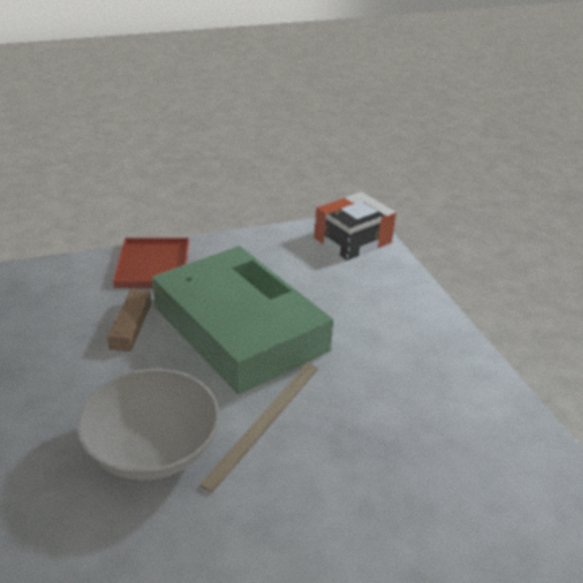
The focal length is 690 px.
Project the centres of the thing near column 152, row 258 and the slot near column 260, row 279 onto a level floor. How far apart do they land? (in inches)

8

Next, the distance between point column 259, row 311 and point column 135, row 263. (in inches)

11

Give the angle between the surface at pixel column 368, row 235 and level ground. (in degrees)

90

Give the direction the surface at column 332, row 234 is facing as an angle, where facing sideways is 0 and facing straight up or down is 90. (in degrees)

0

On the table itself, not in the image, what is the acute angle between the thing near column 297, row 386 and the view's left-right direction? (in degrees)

60

